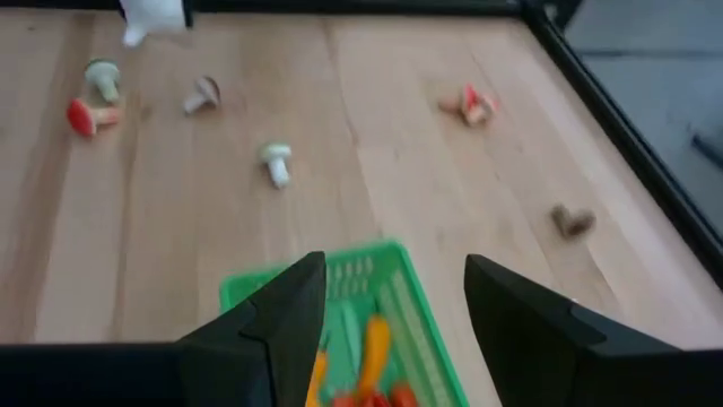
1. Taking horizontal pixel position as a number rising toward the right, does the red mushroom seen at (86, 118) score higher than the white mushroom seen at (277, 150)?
no
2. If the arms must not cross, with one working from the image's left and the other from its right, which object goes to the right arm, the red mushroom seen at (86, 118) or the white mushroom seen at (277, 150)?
the white mushroom
